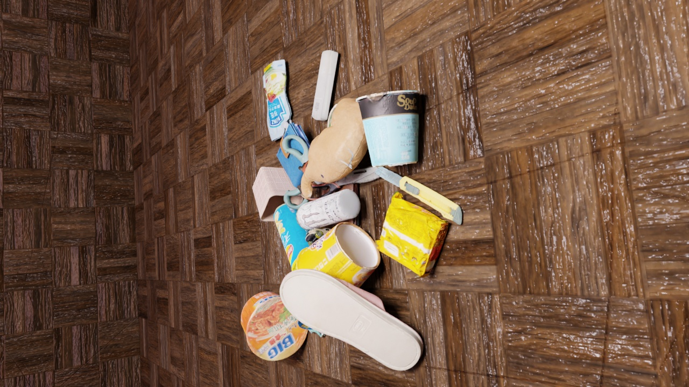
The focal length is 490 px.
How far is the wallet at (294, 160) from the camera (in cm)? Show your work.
Endpoints: (291, 122), (297, 187)
Physical span ≈ 15.1 cm
Span in the image = √((297 - 291)² + (187 - 122)²) = 65 px
Depth = focal length × physical span / span in the image = 490 × 15.1 / 65 = 113.8 cm
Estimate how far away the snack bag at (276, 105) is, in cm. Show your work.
Endpoints: (273, 61), (280, 137)
Physical span ≈ 19.6 cm
Span in the image = √((280 - 273)² + (137 - 61)²) = 76 px
Depth = focal length × physical span / span in the image = 490 × 19.6 / 76 = 126.4 cm
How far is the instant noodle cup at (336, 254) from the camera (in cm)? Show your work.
Endpoints: (304, 248), (377, 266)
Physical span ≈ 14.4 cm
Span in the image = √((377 - 304)² + (266 - 248)²) = 75 px
Depth = focal length × physical span / span in the image = 490 × 14.4 / 75 = 94.1 cm
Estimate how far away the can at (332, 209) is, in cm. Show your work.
Endpoints: (296, 218), (359, 200)
Physical span ≈ 13.2 cm
Span in the image = √((359 - 296)² + (218 - 200)²) = 66 px
Depth = focal length × physical span / span in the image = 490 × 13.2 / 66 = 98.0 cm
